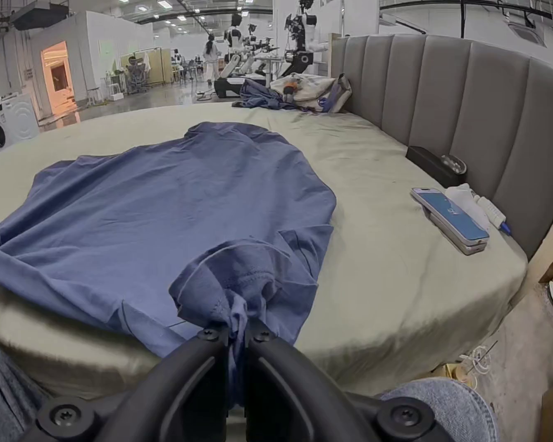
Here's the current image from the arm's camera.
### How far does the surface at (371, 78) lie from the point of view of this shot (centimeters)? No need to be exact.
73 cm.

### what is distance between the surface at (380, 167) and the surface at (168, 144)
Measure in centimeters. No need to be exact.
48 cm.

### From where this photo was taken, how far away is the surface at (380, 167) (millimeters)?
484 mm.

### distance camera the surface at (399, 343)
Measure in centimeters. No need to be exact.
20 cm.

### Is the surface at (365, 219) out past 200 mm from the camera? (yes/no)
Yes.

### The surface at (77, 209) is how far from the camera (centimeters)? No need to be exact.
27 cm.

